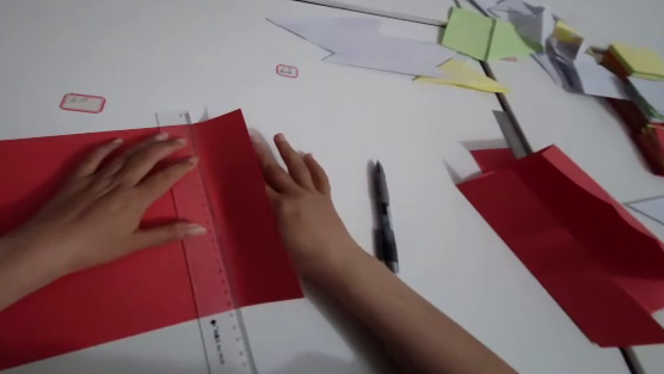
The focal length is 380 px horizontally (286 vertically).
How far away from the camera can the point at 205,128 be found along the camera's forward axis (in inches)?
13.44

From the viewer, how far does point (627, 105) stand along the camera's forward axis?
27.44 inches

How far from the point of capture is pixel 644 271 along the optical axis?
0.462 m

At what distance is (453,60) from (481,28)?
124 mm

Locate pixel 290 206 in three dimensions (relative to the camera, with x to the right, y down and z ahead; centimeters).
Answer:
(-3.5, 2.0, 32.1)

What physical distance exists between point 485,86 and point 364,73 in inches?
7.40

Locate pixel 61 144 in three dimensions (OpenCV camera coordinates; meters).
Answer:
(-0.238, -0.044, 0.293)

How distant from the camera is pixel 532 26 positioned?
65.3cm

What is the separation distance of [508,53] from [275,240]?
55.6cm

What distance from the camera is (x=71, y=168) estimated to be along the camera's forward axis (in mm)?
282

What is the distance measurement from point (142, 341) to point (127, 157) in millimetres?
172

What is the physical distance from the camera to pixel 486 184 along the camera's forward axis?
0.456 m

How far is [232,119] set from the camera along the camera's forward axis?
0.340 m

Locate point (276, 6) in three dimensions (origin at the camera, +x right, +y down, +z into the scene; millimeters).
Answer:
(-69, -318, 449)

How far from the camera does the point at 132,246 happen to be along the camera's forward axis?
0.278m

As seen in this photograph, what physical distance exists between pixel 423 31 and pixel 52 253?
0.595 metres

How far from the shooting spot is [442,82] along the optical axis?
0.532 meters
